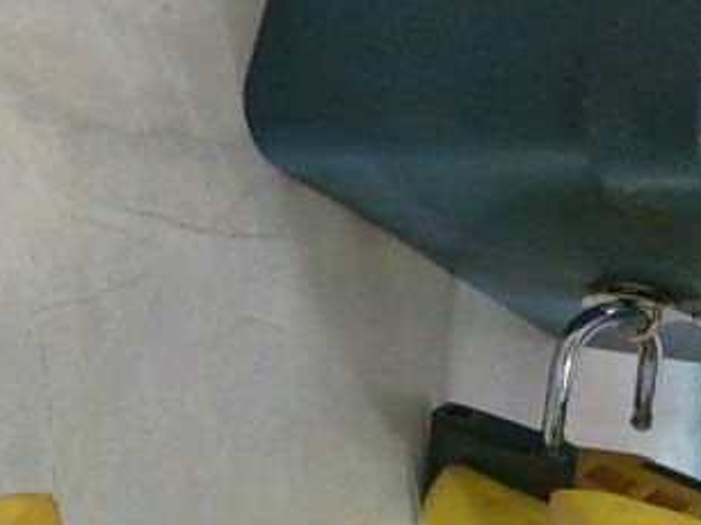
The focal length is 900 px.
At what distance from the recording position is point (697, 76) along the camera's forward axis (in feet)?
0.361

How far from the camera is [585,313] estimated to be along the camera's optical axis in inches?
7.27

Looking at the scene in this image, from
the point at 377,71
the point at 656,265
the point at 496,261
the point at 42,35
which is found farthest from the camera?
the point at 496,261

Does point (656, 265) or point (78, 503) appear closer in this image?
point (78, 503)

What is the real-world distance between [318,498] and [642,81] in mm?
102

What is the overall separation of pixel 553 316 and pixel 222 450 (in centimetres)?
10.7

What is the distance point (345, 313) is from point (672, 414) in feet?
0.775

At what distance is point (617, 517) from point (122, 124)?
84mm

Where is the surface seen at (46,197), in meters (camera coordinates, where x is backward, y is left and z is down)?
(-0.119, 0.041, -0.009)

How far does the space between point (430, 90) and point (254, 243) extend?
43 millimetres

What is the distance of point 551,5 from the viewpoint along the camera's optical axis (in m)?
0.123

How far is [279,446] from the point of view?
0.165 metres

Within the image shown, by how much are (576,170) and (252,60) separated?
0.059 metres

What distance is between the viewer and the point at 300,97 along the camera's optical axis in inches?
5.65

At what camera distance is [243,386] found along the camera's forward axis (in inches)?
6.12

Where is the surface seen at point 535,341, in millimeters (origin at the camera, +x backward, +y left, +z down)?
(-255, -51, 22)

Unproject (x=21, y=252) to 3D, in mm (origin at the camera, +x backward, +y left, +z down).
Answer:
(-117, 44, -1)

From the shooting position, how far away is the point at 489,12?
0.421ft

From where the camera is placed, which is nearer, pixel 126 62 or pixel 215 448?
pixel 126 62

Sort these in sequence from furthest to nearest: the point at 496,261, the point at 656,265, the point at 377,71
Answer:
the point at 496,261 > the point at 656,265 > the point at 377,71

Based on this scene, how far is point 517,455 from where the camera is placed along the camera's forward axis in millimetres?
197

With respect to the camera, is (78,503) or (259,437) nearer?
(78,503)

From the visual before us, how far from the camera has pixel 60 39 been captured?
118 millimetres
